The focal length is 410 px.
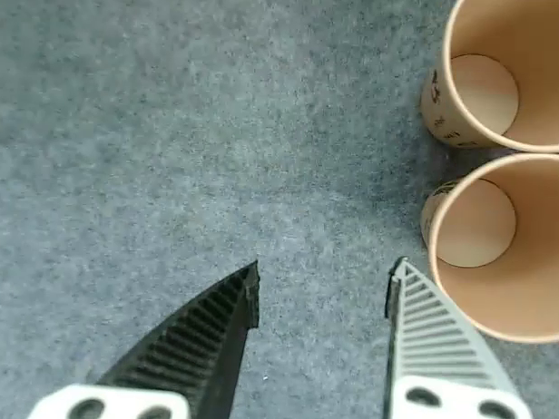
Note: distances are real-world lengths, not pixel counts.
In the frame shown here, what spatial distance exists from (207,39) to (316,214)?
0.422 feet

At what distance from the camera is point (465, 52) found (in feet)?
0.748

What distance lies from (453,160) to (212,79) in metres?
0.153

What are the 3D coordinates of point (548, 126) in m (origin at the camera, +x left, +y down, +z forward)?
(-0.127, -0.039, 0.193)

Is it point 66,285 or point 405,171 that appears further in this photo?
point 66,285

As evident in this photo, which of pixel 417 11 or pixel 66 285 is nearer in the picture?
pixel 417 11

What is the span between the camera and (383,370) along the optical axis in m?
0.254

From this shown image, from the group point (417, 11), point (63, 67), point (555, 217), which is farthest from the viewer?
point (63, 67)

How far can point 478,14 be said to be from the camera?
0.187 meters

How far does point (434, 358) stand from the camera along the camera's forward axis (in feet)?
0.286

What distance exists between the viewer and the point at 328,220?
0.251 m

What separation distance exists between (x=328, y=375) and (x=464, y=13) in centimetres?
21.1

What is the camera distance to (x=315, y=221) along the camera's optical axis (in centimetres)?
25.3

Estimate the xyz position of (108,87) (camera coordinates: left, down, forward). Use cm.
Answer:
(11.2, -8.0, 27.0)

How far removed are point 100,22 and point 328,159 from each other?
0.174 metres

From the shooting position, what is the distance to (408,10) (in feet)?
0.773

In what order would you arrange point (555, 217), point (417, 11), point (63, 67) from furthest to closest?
point (63, 67) → point (417, 11) → point (555, 217)

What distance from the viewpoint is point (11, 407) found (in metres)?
0.298

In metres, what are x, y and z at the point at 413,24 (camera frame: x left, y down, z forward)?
(-0.077, -0.106, 0.236)

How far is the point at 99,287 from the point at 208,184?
0.104 meters

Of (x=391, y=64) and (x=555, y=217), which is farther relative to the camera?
(x=391, y=64)

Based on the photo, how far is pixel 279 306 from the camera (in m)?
0.261
